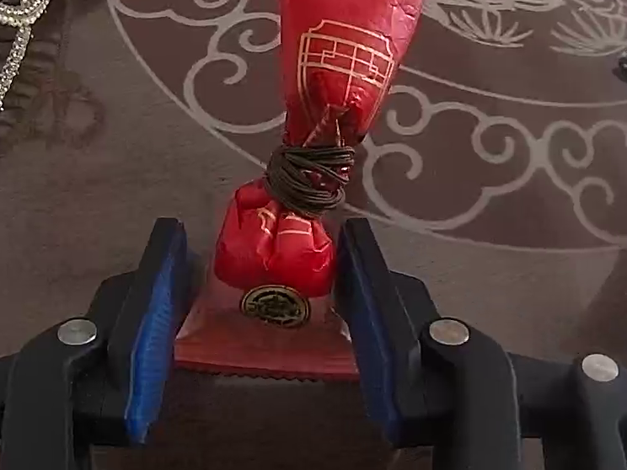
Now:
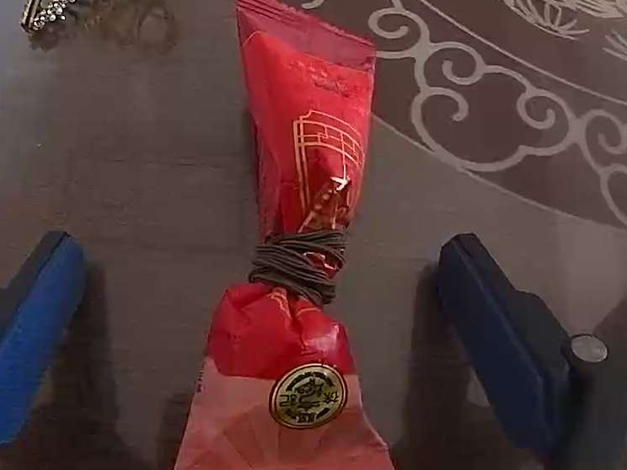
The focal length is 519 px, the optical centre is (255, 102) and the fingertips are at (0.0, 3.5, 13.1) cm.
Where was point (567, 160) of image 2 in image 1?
[534, 189]
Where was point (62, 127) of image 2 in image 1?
[12, 272]
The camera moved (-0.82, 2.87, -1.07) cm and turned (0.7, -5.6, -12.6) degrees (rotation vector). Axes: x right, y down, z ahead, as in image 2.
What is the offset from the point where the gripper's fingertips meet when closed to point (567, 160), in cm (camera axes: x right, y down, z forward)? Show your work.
Match in image 1: (534, 189)
Lens distortion: too large to triangulate
Depth: about 13.9 cm
Right of the camera: about 9.7 cm
Down from the camera: about 1.8 cm
Offset = (right, down, depth) - fingertips = (9.7, 1.8, 13.9) - (0.0, 3.5, 13.1) = (9.7, -1.7, 0.8) cm
Is that point where the fingertips would close? no
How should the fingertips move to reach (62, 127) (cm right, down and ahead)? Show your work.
Match in image 1: (12, 272)
Lens distortion: too large to triangulate
Depth: about 14.8 cm
Right of the camera: about -5.8 cm
Down from the camera: about 0.7 cm
Offset = (right, down, depth) - fingertips = (-5.8, 0.7, 14.8) - (0.0, 3.5, 13.1) = (-5.8, -2.8, 1.7) cm
Is that point where the fingertips would close? no
